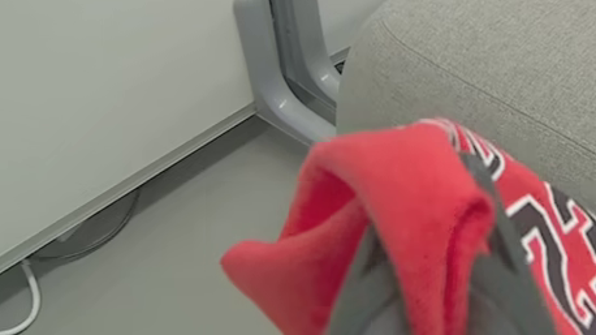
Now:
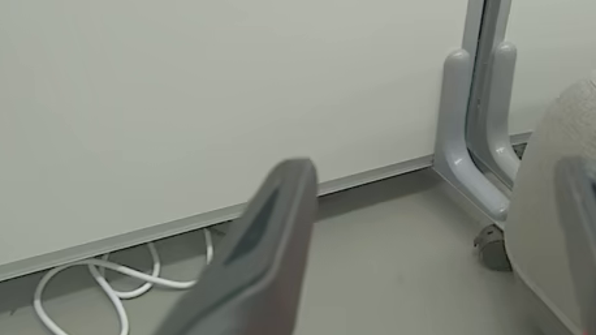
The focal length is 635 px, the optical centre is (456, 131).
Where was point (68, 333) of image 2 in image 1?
out of view
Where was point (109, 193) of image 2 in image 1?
out of view
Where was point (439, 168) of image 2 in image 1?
[264, 115]
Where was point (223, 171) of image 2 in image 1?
[10, 204]
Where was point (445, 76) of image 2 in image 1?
[240, 19]
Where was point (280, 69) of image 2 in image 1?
[32, 77]
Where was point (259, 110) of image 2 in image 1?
[26, 127]
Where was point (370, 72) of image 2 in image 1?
[146, 44]
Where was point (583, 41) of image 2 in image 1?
out of view
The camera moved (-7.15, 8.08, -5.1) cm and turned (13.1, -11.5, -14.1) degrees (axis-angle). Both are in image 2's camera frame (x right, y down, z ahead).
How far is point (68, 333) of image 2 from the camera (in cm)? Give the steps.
Same point in image 1: out of view, so can't triangulate
Estimated depth ≈ 67.7 cm
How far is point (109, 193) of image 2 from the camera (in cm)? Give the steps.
Same point in image 1: out of view, so can't triangulate
Estimated depth ≈ 68.0 cm
